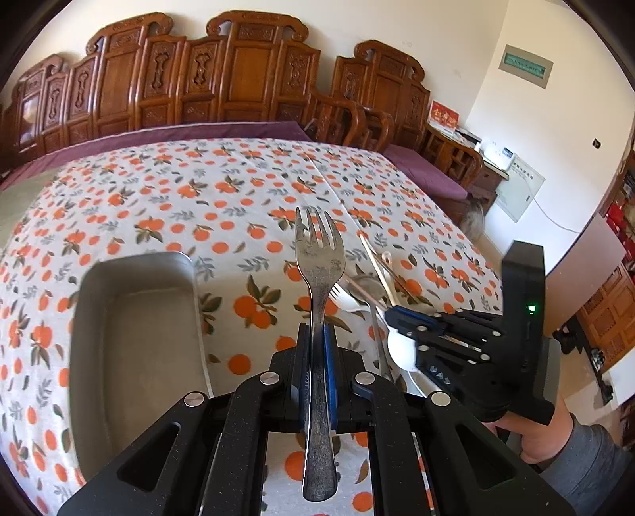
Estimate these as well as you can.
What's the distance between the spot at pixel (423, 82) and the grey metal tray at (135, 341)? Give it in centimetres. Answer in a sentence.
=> The distance separating the spot at pixel (423, 82) and the grey metal tray at (135, 341) is roughly 188.9 cm.
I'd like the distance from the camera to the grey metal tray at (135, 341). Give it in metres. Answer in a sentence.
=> From the viewpoint of this photo, the grey metal tray at (135, 341) is 0.179 m away.
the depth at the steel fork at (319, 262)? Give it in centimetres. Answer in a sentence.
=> From where the picture was taken, the steel fork at (319, 262) is about 15.5 cm away.
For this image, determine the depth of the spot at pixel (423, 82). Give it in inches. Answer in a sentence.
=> The estimated depth of the spot at pixel (423, 82) from the camera is 46.0 in.
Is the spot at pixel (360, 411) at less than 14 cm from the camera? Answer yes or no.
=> Yes
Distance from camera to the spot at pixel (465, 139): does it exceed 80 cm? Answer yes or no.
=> Yes
